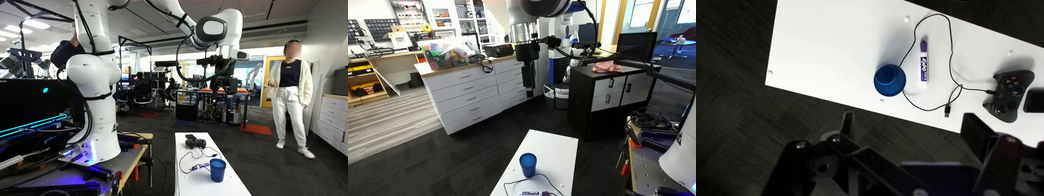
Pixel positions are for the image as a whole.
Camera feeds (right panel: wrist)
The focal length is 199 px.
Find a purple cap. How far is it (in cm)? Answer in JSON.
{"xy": [923, 47], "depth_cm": 51.3}
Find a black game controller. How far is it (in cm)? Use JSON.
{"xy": [1008, 95], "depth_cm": 53.3}
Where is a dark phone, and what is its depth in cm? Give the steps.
Position in the image: (1034, 100)
Opposite edges: (1033, 89), (1033, 112)
Size in pixels = 112 - 89 = 23 px
Actual size ≈ 7.0 cm
Distance = focal length * actual size / size in pixels = 199 * 7.0 / 23 = 60.6 cm
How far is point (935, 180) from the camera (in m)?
0.086
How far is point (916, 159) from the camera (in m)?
1.406
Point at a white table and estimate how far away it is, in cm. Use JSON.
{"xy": [826, 41], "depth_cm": 50.7}
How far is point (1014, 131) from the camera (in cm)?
61.4
